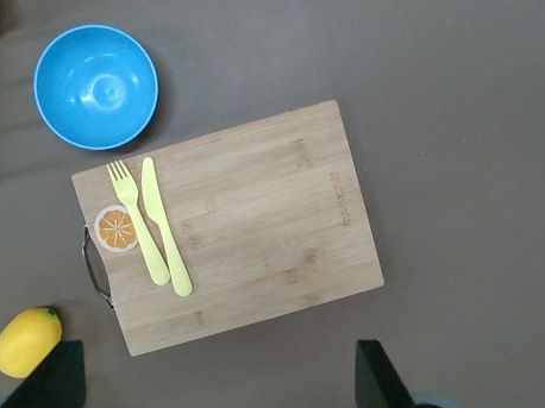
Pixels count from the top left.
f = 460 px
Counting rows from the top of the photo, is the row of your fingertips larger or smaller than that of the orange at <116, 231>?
The row number is larger for the fingertips.
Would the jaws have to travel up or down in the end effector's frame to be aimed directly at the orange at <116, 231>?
It's down.
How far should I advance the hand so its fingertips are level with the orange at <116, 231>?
38.0 cm from the fingertips.
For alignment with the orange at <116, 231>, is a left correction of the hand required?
Yes
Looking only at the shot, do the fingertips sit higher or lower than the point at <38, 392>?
The fingertips are higher in the shot.
